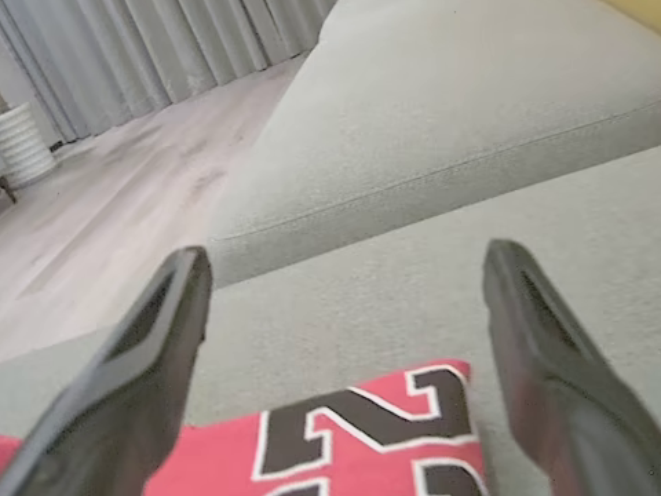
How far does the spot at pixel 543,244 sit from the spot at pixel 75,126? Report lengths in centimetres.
414.3cm.
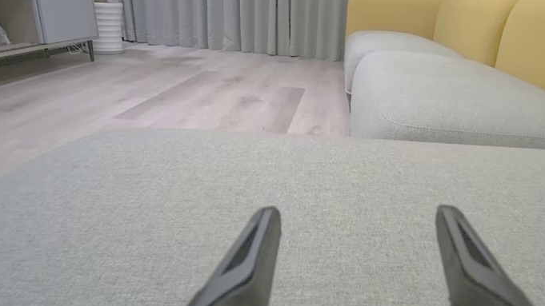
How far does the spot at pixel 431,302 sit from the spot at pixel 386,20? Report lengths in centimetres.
294.0cm.
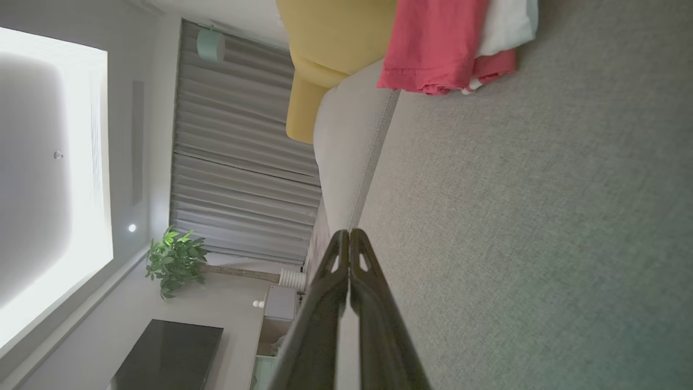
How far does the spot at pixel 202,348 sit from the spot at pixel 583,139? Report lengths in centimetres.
308.5cm.
